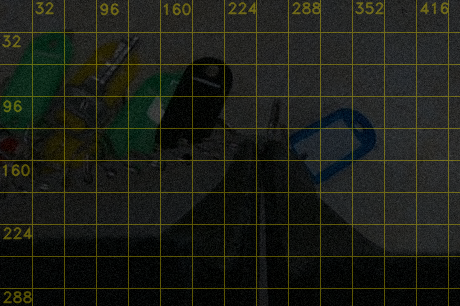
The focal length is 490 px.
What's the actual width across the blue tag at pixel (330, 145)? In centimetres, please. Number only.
2
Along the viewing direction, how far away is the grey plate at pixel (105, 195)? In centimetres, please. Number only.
18
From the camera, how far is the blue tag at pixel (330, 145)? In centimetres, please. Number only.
20
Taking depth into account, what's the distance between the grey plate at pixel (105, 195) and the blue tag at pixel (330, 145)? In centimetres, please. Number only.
9
